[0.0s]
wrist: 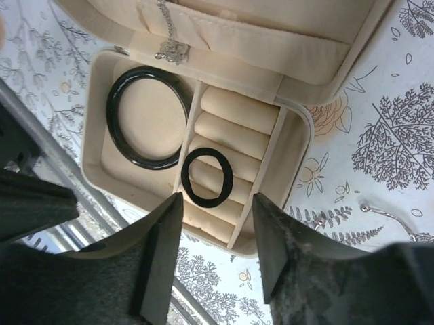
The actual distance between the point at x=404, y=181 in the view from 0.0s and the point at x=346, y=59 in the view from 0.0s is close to 96 millimeters.
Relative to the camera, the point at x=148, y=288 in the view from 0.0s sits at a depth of 80 millimeters.
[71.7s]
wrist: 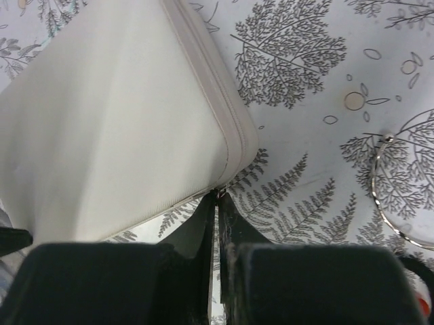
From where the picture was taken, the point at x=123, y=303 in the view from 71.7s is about 30 millimeters away.
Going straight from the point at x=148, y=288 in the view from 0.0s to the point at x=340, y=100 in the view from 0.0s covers 145 millimeters.
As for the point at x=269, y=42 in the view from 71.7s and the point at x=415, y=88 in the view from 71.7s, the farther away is the point at x=269, y=42 in the view from 71.7s.
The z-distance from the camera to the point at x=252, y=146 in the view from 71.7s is 142 millimeters.
